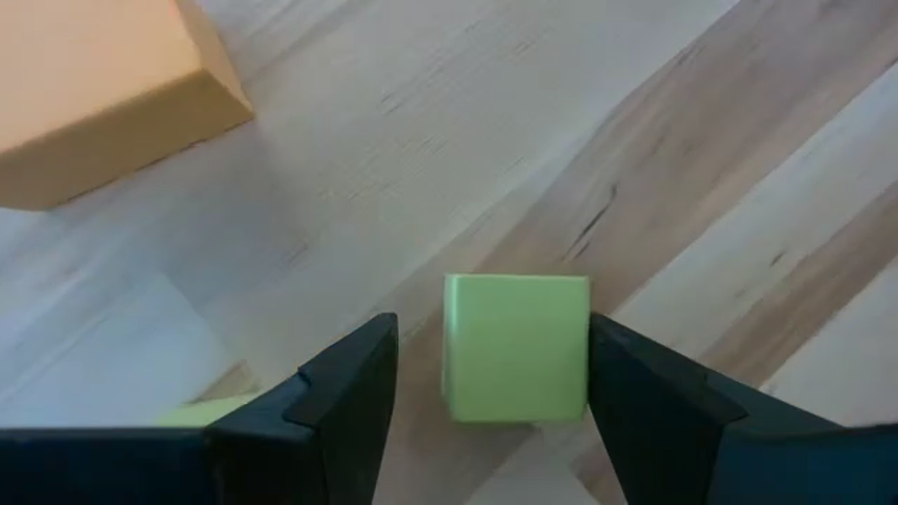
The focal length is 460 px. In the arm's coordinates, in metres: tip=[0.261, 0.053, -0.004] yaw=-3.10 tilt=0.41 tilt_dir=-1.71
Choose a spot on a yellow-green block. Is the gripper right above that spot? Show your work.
Yellow-green block: pixel (515, 348)
Where the gripper would land: (494, 335)
Gap right in the image ≈ 0.002 m
Gap up in the image ≈ -0.001 m
Image right, in the arm's axes = (cos(yaw), sin(yaw)) = (cos(-3.10), sin(-3.10)) = (-0.999, -0.042)
Image up, in the arm's axes = (-sin(yaw), cos(yaw)) = (0.042, -0.999)
Move = gap right · image right + gap up · image up = 0.002 · (-0.999, -0.042) + (-0.001) · (0.042, -0.999) = (-0.002, 0.001) m
New position = tip + move = (0.261, 0.053) + (-0.002, 0.001) = (0.259, 0.054) m
Length of the move = √((-0.002)² + 0.001²) = 0.002 m
Lined up (within 0.02 m)? 0.002 < 0.02, so yes
